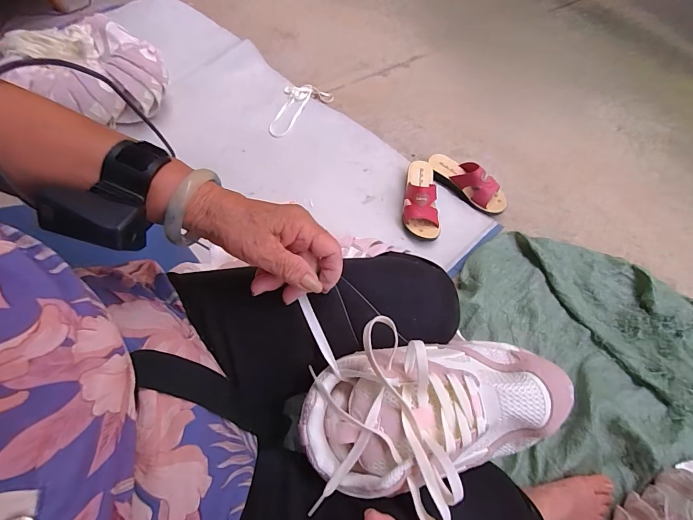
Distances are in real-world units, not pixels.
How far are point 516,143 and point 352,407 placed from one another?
989 mm

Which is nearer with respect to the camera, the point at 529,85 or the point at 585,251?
the point at 585,251

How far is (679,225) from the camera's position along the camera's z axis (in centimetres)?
93.7

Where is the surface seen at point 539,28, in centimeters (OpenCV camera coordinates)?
(73.6, -88.1, 139.2)

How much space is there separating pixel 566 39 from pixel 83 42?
1.537 meters

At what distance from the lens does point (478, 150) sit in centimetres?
102.8

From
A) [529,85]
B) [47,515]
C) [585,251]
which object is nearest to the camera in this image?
[47,515]

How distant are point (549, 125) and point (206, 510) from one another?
1.240m

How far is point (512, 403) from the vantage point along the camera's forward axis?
29.3cm

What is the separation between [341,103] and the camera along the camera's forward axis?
3.662 ft

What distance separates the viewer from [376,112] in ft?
3.602

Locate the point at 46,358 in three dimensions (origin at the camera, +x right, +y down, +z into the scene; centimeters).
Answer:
(-14.1, 4.6, 17.2)

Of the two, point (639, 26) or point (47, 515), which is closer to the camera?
point (47, 515)

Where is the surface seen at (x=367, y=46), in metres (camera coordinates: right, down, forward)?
(0.070, -0.730, 1.248)

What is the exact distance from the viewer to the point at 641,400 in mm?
704

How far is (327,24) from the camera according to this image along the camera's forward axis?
4.358 feet

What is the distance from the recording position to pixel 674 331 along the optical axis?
0.747 m

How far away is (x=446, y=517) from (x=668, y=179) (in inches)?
46.01

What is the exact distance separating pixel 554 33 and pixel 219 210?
1.603m

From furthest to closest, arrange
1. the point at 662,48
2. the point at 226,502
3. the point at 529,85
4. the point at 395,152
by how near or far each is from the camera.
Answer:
the point at 662,48
the point at 529,85
the point at 395,152
the point at 226,502

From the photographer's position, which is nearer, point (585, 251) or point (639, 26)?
point (585, 251)

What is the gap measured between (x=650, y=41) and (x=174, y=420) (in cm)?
186.2

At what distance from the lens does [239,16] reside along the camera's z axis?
4.360ft
